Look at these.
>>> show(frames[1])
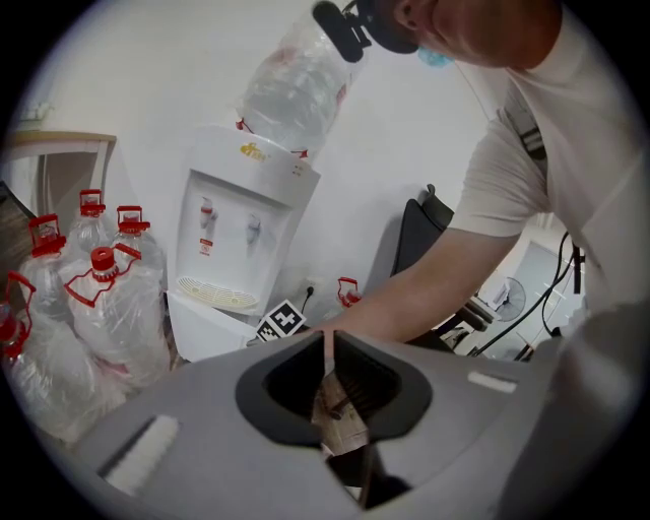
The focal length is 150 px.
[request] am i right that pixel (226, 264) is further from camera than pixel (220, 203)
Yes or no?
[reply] Yes
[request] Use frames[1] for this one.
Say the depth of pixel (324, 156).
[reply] Approx. 0.547 m
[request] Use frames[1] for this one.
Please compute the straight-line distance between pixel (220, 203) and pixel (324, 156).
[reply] Approx. 0.443 m
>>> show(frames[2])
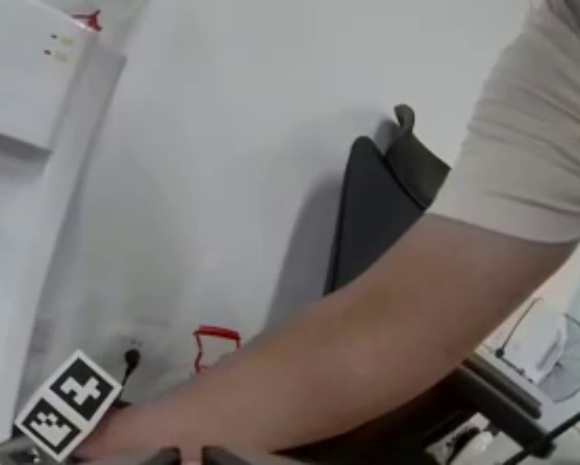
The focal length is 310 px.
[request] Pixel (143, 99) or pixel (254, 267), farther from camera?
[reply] Pixel (254, 267)
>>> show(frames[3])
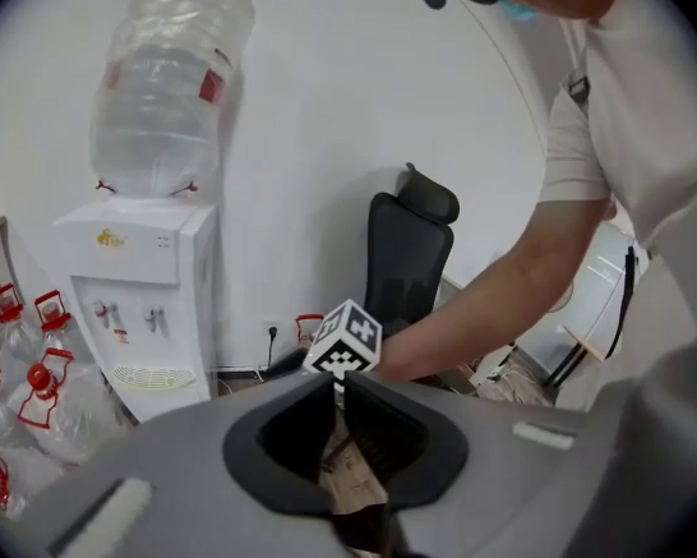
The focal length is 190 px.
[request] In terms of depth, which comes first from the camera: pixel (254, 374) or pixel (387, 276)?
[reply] Pixel (387, 276)
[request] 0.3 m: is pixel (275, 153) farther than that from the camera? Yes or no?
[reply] Yes
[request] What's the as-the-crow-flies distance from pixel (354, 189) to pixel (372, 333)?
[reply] Approx. 0.554 m
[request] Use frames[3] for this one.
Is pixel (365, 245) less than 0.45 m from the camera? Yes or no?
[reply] No
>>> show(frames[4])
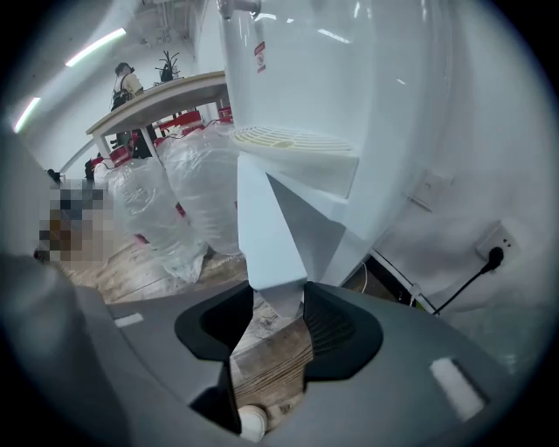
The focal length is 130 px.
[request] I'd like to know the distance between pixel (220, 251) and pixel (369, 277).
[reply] Approx. 0.609 m
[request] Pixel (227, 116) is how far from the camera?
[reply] Approx. 0.299 m
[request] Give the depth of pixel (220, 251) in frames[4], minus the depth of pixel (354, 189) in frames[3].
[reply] -0.117 m
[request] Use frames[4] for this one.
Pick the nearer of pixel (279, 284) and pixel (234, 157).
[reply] Pixel (279, 284)
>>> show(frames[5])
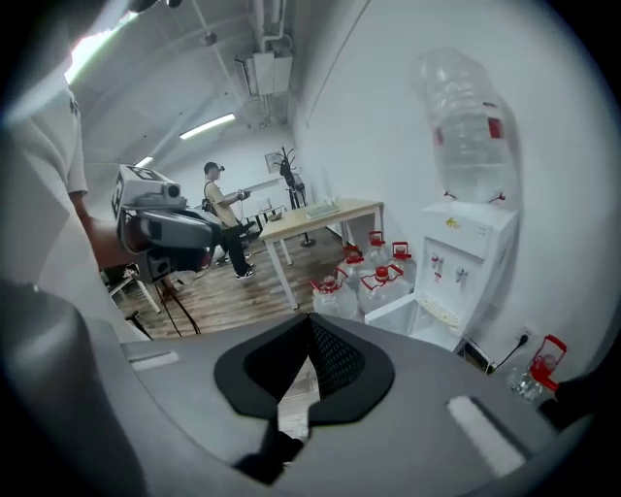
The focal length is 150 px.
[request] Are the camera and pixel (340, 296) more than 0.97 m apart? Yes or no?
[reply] No
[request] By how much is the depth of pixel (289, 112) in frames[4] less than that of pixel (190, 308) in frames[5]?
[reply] 1.531 m
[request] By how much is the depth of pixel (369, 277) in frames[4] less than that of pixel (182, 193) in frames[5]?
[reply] 2.994 m
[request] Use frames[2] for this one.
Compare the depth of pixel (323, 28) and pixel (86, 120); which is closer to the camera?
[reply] Pixel (86, 120)
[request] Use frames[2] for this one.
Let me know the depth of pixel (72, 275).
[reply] Approx. 0.484 m
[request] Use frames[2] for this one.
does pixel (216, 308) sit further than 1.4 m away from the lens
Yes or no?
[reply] No
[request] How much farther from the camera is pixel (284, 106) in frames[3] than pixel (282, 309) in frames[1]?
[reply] 0.106 m
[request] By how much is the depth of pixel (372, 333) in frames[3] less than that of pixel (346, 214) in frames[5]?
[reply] 0.868 m
